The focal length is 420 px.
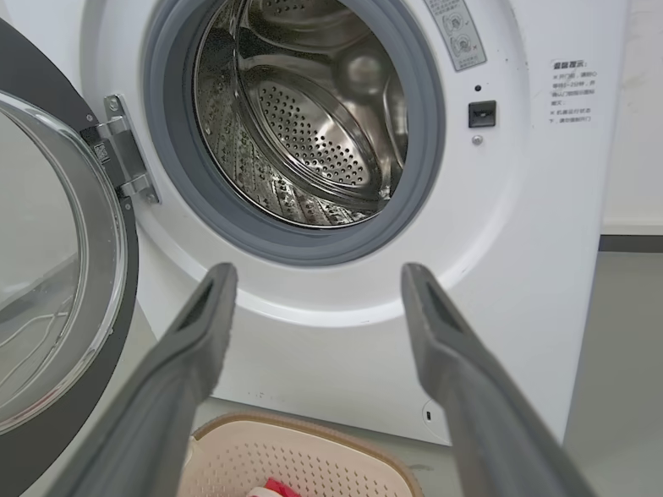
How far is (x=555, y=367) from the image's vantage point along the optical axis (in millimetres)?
462

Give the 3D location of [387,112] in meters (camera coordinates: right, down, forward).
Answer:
(0.100, -0.247, 0.767)

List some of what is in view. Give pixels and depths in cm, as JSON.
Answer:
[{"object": "hinge", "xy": [124, 151], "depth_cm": 50.5}]

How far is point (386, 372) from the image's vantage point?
0.550m

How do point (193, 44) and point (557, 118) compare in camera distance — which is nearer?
point (557, 118)

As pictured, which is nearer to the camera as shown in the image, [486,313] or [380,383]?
[486,313]

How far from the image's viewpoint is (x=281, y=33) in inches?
29.84

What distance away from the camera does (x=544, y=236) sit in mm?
390

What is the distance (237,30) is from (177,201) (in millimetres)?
412

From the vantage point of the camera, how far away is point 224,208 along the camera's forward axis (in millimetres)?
549

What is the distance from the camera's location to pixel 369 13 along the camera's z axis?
1.164 feet

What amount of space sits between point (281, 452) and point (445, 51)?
504 millimetres

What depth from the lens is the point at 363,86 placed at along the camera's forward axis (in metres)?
0.767

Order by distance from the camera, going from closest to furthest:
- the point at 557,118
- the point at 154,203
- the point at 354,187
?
1. the point at 557,118
2. the point at 154,203
3. the point at 354,187

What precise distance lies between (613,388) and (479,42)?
59.8 cm

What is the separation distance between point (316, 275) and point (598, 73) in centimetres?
34.5

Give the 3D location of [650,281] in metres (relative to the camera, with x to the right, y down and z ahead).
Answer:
(0.642, 0.068, 0.857)

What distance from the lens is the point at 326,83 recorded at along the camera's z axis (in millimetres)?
783
